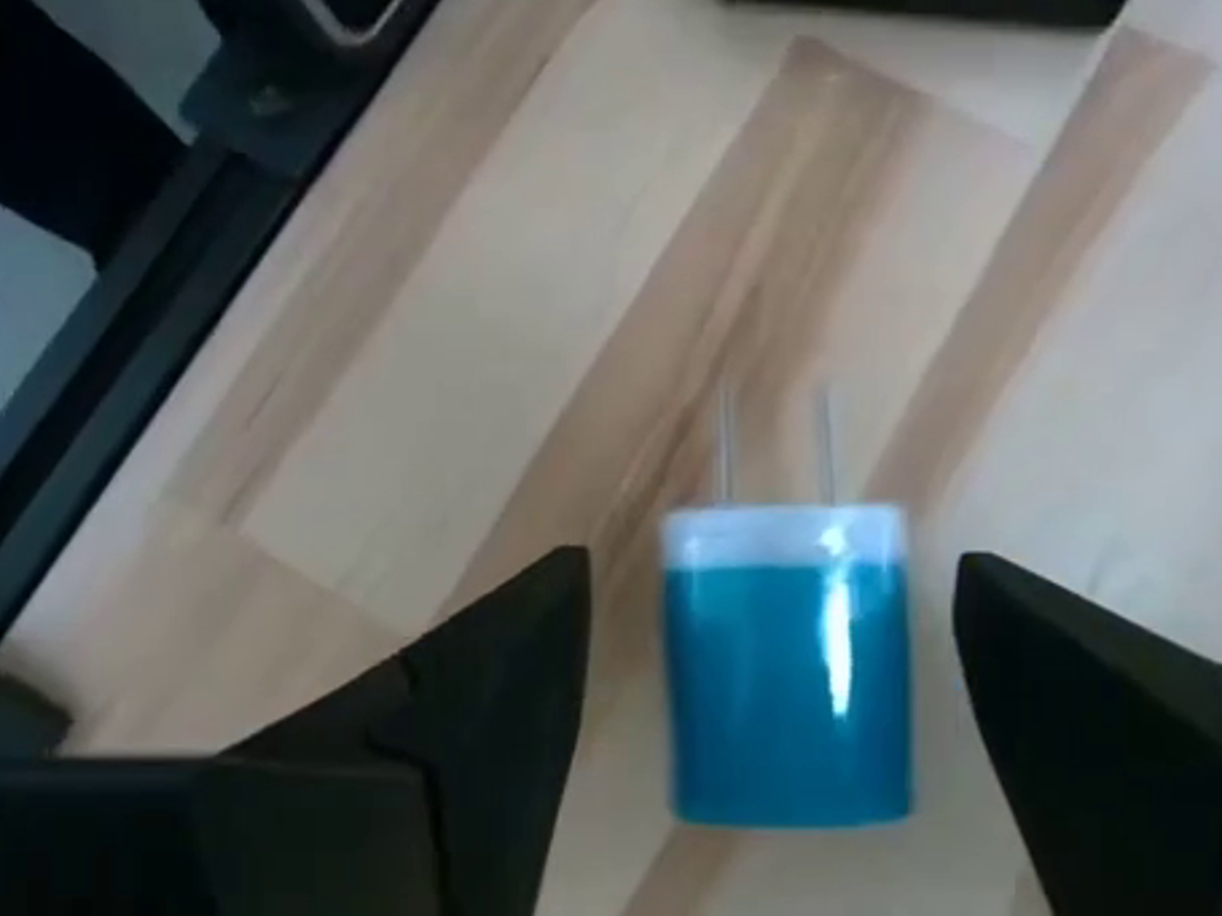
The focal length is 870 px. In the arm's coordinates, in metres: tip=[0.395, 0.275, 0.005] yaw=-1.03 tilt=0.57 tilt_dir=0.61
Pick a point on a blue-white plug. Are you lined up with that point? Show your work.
Blue-white plug: pixel (790, 662)
Going straight down, the gripper lands at: (777, 585)
Error right in the image ≈ 0.001 m
Error up in the image ≈ -0.010 m
Image right, in the arm's axes = (cos(yaw), sin(yaw)) = (cos(-1.03), sin(-1.03)) = (0.515, -0.857)
Image up, in the arm's axes = (-sin(yaw), cos(yaw)) = (0.857, 0.515)
Move = error right × image right + error up × image up = 0.001 × (0.515, -0.857) + (-0.010) × (0.857, 0.515) = (-0.008, -0.006) m
Target = tip + move = (0.395, 0.275) + (-0.008, -0.006) = (0.387, 0.269) m
Length of the move = √((-0.008)² + (-0.006)²) = 0.010 m
Lined up (within 0.02 m)? 0.010 < 0.02, so yes
